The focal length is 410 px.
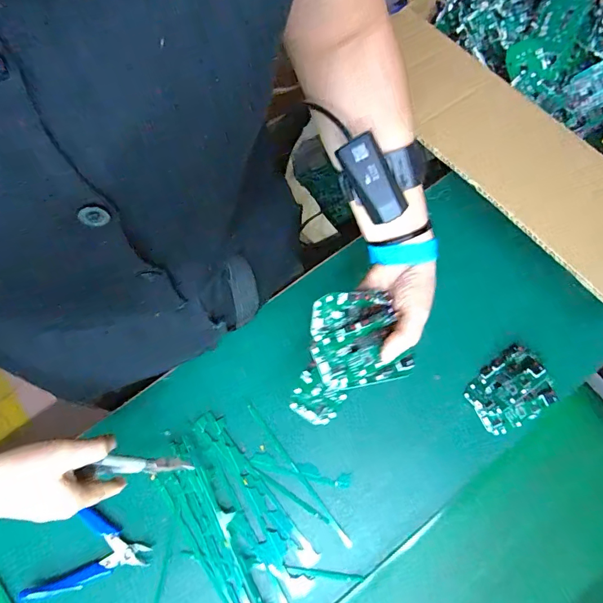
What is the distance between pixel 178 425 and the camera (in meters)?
0.458

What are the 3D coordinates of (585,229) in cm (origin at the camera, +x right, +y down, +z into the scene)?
(34.8, -8.8, 49.8)

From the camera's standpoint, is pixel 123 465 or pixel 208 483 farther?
pixel 208 483

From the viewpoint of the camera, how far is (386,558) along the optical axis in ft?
1.395

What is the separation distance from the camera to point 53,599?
40.7 centimetres

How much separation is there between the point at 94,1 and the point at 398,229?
1.002ft

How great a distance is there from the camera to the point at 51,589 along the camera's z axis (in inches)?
16.05

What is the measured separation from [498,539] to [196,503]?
1.123ft

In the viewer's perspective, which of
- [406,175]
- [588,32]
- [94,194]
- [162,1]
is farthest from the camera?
[588,32]

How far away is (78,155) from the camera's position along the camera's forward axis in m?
0.153

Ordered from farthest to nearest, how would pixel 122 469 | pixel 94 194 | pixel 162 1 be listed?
pixel 122 469 > pixel 94 194 > pixel 162 1

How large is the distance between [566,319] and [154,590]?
54.0 centimetres

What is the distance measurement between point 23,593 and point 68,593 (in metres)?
0.043

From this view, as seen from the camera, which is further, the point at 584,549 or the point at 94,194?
the point at 584,549

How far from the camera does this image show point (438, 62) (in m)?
0.600

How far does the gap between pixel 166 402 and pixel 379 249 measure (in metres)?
0.294

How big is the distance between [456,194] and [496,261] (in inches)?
4.30

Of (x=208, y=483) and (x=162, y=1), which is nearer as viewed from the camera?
(x=162, y=1)

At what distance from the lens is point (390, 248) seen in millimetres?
391

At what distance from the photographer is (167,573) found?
41.7cm

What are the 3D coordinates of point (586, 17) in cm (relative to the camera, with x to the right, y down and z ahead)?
(35.3, -35.2, 50.3)

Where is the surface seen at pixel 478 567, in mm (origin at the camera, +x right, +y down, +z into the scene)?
(199, 300, 460)

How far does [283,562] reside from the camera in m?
0.417
